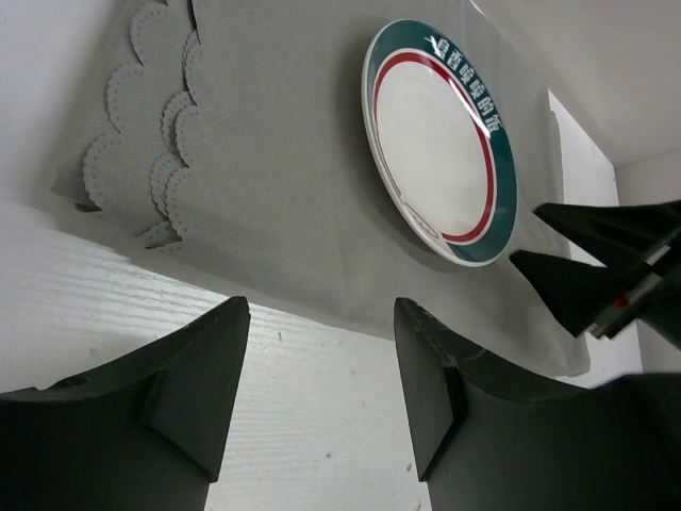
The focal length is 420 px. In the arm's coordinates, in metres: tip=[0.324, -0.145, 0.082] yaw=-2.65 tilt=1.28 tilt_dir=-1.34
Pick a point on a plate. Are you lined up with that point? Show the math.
Plate: at (441, 146)
Spot straight below the gripper: (229, 330)
Error right in the image ≈ 0.167 m
Error up in the image ≈ 0.164 m
Image right, in the arm's axes = (cos(yaw), sin(yaw)) = (cos(-2.65), sin(-2.65)) = (-0.882, -0.472)
Image up, in the arm's axes = (-sin(yaw), cos(yaw)) = (0.472, -0.882)
Move = error right × image right + error up × image up = 0.167 × (-0.882, -0.472) + 0.164 × (0.472, -0.882) = (-0.070, -0.223) m
Goal = tip + move = (0.324, -0.145) + (-0.070, -0.223) = (0.254, -0.368) m
Length of the move = √((-0.070)² + (-0.223)²) = 0.234 m
Lined up (within 0.02 m)? 0.234 ≥ 0.02, so no
